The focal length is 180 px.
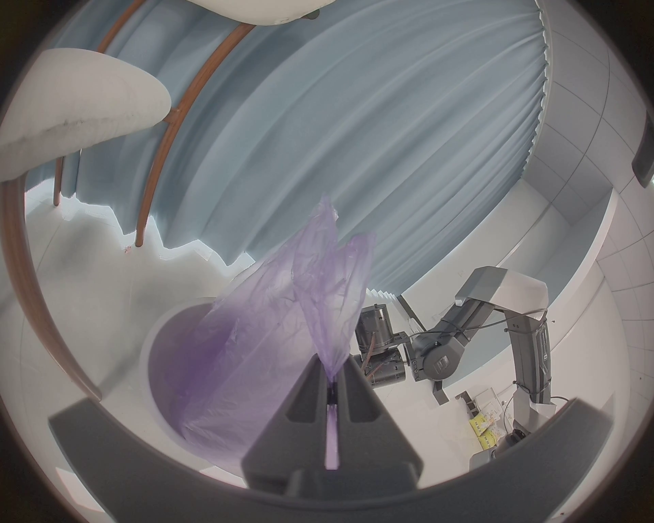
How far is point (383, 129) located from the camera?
1.587ft

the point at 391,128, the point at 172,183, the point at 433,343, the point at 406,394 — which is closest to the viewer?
the point at 433,343

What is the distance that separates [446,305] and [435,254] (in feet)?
2.649

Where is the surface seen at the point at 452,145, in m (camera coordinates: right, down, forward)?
(0.649, -0.609, 0.684)

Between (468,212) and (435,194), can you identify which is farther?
(468,212)

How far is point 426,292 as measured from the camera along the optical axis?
2.292 m

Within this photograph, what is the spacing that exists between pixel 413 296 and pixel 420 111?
2.368 meters

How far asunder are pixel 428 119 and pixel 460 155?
33.9 centimetres

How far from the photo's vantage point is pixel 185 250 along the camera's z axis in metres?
0.503

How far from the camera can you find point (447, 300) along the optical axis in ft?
6.961

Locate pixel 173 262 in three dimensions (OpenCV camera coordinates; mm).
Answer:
(-478, -1, 440)

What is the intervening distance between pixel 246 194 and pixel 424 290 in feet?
8.287

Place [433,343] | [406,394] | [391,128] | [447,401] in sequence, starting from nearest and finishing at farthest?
[433,343] → [391,128] → [406,394] → [447,401]

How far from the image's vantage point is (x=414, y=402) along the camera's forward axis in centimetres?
86.3

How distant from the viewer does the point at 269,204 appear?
0.491m

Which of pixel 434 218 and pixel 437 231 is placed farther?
pixel 437 231

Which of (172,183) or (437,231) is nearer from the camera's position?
(172,183)

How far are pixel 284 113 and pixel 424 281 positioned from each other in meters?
2.559

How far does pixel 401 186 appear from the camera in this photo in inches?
31.16

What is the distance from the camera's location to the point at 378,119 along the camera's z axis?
473 millimetres

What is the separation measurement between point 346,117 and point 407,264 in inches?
58.55

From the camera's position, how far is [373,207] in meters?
0.732

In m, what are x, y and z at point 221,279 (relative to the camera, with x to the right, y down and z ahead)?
(-0.368, 0.059, 0.559)
